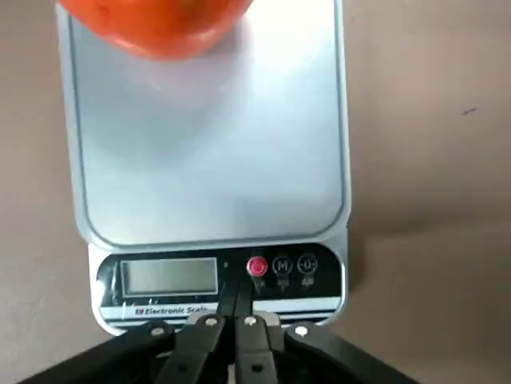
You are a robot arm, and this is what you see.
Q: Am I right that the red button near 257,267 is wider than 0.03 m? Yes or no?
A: no
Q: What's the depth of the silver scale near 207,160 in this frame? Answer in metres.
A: 0.165 m
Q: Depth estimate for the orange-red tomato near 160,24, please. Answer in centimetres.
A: 10.8 cm
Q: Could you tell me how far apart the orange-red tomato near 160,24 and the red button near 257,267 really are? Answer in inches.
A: 5.2 in
